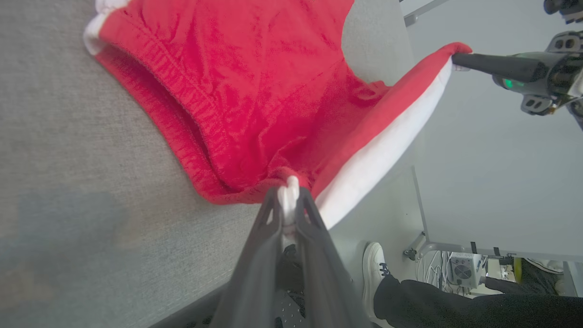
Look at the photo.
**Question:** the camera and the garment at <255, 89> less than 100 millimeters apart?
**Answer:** Nope

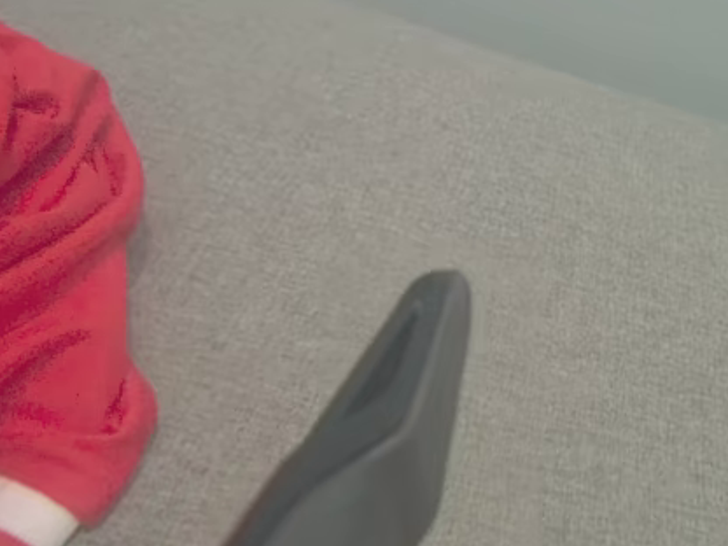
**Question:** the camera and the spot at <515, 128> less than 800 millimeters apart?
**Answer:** Yep

